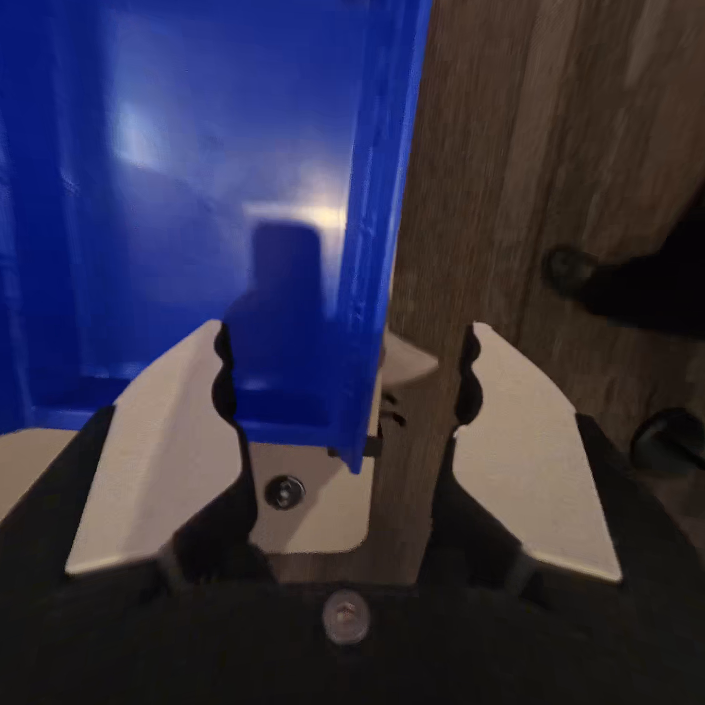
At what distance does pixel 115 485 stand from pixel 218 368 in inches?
1.47

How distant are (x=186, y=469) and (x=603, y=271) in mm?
1205

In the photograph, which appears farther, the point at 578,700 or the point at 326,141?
the point at 326,141

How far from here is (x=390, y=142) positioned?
18.2 centimetres

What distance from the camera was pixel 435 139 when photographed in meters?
0.946

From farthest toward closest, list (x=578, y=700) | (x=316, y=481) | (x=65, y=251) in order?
(x=316, y=481) → (x=65, y=251) → (x=578, y=700)

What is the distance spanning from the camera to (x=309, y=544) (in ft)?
1.152

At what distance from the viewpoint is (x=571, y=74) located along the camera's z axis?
0.928 metres

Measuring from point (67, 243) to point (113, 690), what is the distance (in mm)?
289

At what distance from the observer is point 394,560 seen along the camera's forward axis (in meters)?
1.290

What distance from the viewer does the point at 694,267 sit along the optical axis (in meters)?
0.786

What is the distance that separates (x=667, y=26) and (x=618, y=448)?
114.1 centimetres

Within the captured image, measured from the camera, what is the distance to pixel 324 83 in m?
0.244

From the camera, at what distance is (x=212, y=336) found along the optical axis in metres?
0.112

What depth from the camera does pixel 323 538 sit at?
0.351m

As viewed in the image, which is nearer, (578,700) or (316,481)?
(578,700)

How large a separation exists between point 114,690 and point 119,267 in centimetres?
27.7

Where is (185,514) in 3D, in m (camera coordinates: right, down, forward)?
(-0.028, 0.027, 0.065)

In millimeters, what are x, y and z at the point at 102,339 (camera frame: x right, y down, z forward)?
(-182, -9, 277)

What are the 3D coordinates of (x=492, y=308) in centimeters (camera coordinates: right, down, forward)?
(39.1, -12.4, 108.5)

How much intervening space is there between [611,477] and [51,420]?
0.958ft

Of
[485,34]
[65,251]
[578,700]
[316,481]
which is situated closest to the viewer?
[578,700]

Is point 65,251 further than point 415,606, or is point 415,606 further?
point 65,251
